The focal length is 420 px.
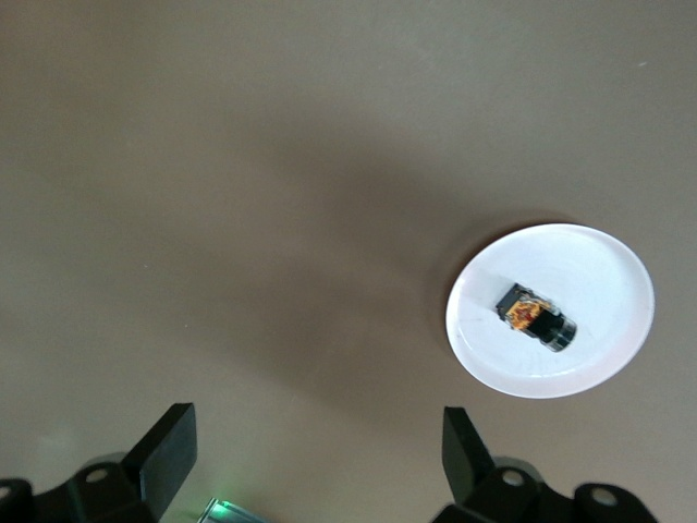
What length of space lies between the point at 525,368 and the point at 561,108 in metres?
0.252

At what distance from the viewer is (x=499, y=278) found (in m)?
0.398

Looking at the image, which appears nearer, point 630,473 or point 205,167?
point 205,167

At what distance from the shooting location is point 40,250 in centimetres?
45.3

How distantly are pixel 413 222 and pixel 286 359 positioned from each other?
207 millimetres

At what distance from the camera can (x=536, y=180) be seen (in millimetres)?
368

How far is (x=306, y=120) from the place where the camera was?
1.219ft

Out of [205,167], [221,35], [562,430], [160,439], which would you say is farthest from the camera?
[562,430]

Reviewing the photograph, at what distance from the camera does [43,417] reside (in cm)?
54.8

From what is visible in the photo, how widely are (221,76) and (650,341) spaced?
475mm

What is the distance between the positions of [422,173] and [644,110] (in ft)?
0.602

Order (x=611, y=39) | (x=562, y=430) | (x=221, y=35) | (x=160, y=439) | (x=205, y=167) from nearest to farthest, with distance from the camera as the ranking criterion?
(x=160, y=439)
(x=611, y=39)
(x=221, y=35)
(x=205, y=167)
(x=562, y=430)

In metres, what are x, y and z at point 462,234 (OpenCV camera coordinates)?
(0.104, -0.027, 0.393)

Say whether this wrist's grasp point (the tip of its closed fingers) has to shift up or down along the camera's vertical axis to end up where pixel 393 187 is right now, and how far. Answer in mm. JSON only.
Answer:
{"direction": "up", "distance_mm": 128}

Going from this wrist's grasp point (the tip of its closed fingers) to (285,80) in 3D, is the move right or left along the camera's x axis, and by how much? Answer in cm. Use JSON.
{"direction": "left", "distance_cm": 4.5}

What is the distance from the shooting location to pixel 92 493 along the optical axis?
0.325 ft

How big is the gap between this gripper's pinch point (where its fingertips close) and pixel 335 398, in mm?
329

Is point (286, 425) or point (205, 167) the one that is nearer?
point (205, 167)

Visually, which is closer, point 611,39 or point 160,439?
point 160,439

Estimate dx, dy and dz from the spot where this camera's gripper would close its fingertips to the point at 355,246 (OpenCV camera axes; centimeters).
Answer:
(1.5, -7.6, 24.6)

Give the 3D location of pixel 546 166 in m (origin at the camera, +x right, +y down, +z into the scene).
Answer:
(0.168, -0.084, 0.362)

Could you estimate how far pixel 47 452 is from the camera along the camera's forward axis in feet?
1.878

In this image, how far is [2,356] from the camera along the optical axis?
1.695 feet

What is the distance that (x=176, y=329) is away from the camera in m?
0.470

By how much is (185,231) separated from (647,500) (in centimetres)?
59.5

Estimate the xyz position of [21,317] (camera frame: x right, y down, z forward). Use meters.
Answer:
(-0.388, 0.064, 0.490)

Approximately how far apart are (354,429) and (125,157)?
382mm
